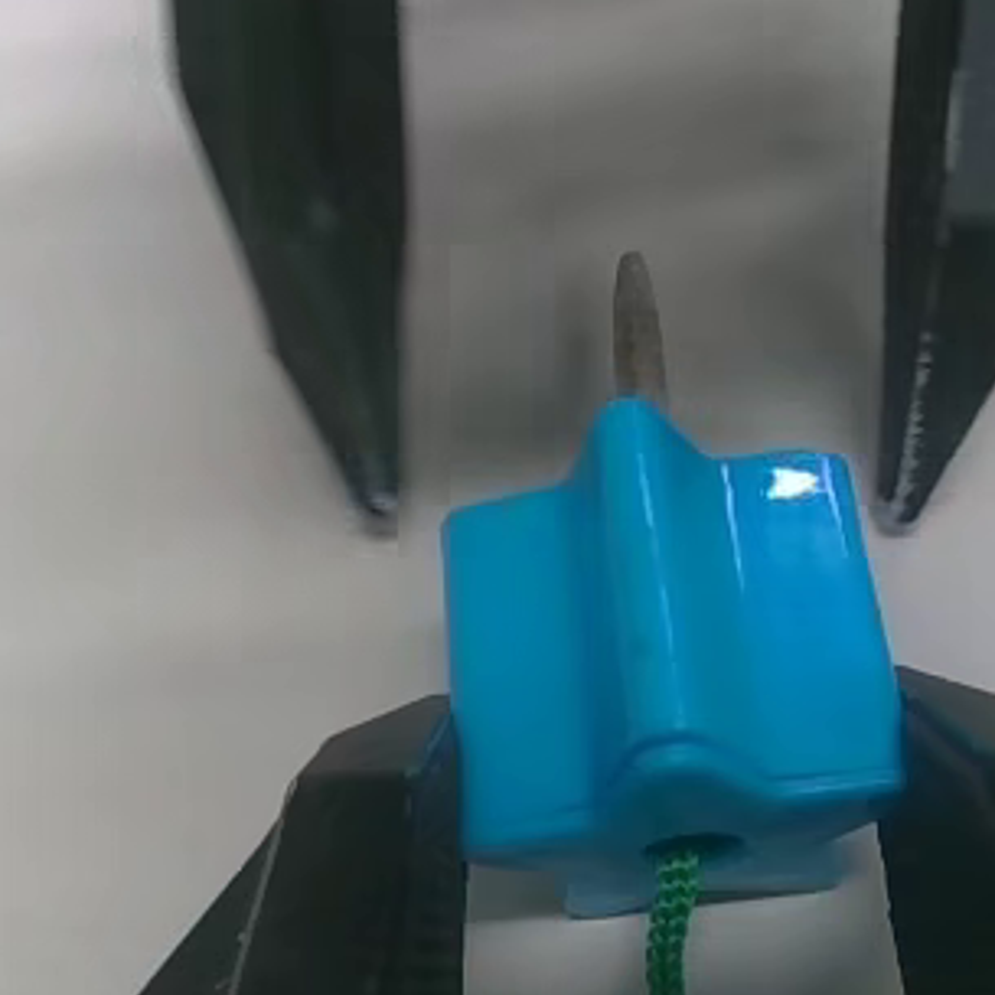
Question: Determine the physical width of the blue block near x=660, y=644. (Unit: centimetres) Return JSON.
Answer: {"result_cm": 3.0}

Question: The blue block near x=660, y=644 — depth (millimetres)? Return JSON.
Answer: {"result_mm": 81}

